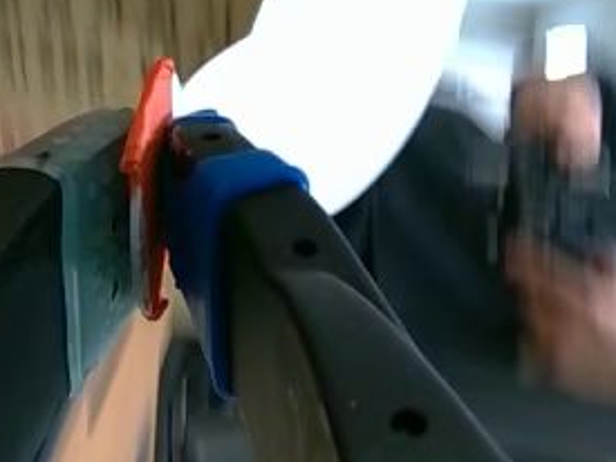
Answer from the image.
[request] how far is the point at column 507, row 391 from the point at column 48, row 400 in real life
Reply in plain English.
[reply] The segment joining the point at column 48, row 400 and the point at column 507, row 391 has a length of 81.0 centimeters.
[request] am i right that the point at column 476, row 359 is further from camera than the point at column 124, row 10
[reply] Yes.
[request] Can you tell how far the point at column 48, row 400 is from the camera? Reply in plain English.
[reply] In camera coordinates, the point at column 48, row 400 has a depth of 10.2 centimeters.
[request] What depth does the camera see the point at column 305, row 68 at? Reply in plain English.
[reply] The point at column 305, row 68 is at a depth of 18.7 centimeters.
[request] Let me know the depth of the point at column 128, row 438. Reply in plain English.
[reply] In camera coordinates, the point at column 128, row 438 has a depth of 67.2 centimeters.
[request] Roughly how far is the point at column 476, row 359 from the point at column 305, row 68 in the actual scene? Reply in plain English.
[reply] The segment joining the point at column 476, row 359 and the point at column 305, row 68 has a length of 74.0 centimeters.
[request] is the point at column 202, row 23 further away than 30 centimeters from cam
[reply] No.
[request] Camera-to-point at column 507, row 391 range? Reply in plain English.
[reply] Measured from the camera, the point at column 507, row 391 is 87.2 centimeters away.
